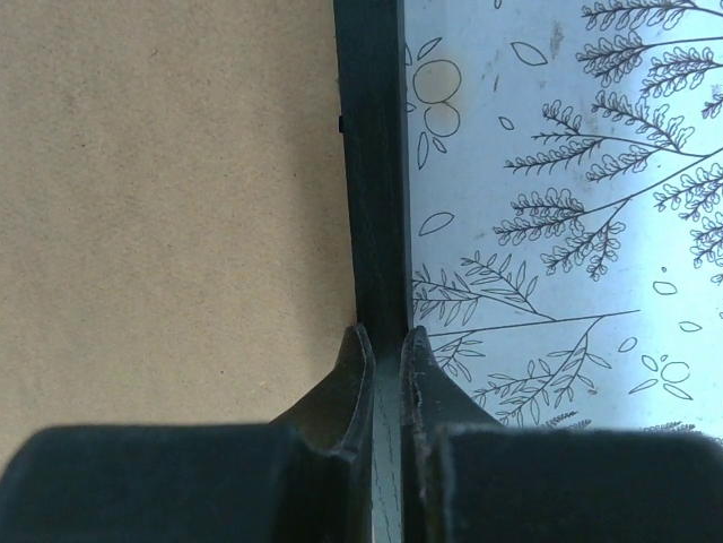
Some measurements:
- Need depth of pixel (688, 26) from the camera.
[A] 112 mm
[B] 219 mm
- A
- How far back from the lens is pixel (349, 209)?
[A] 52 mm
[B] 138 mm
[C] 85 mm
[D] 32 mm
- B
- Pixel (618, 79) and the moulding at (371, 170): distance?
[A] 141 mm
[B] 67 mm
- B
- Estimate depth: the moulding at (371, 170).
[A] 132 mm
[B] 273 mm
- A
